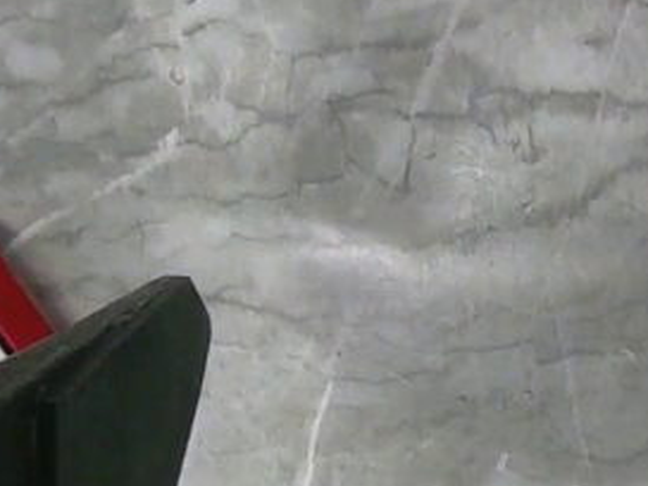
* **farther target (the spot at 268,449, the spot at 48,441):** The spot at 268,449.
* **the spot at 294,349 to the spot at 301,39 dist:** 56 millimetres.
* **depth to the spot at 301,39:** 157 millimetres.
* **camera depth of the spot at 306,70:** 159 millimetres.
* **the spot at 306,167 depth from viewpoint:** 167 millimetres.
